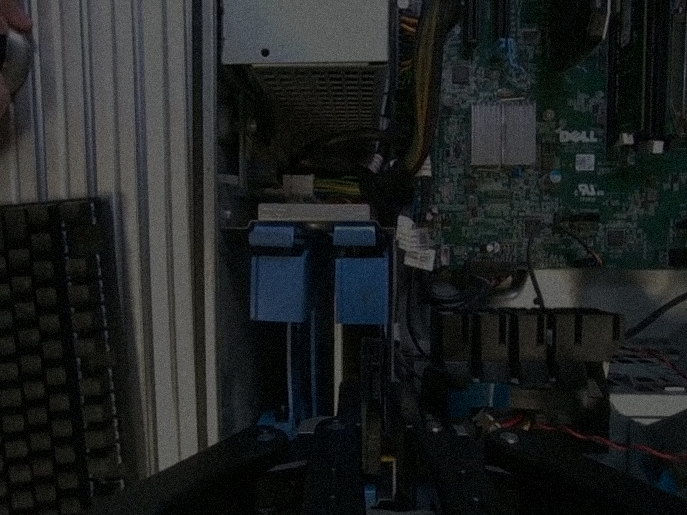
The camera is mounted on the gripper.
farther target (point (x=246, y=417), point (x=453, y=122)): point (x=453, y=122)
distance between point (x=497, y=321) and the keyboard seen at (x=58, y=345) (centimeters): 30
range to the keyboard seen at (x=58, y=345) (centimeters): 30
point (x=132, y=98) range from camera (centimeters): 34
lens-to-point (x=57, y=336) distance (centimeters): 31
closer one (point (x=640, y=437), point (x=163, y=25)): point (x=640, y=437)
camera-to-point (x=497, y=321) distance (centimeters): 23
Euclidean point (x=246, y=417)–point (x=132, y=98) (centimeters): 27
